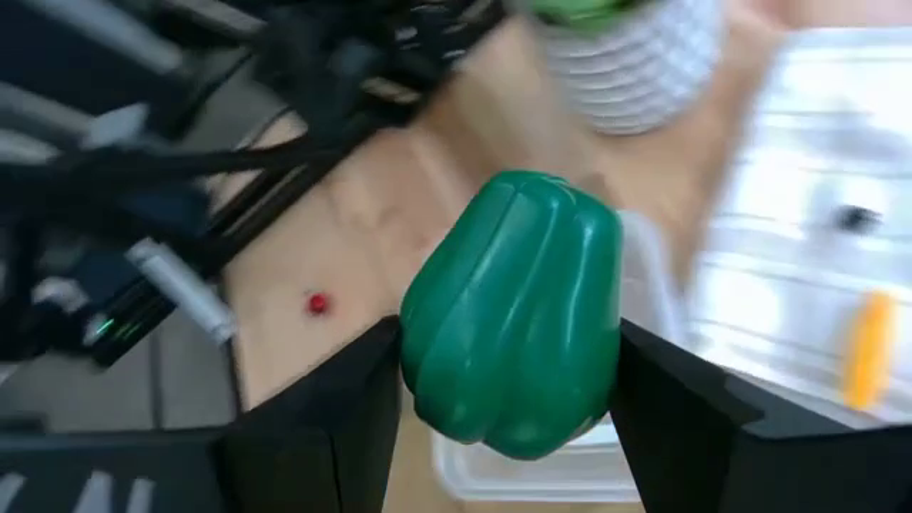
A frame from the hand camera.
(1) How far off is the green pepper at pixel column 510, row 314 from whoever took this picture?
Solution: ~8.7 cm.
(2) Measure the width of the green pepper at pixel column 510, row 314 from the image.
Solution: ~4.5 cm.
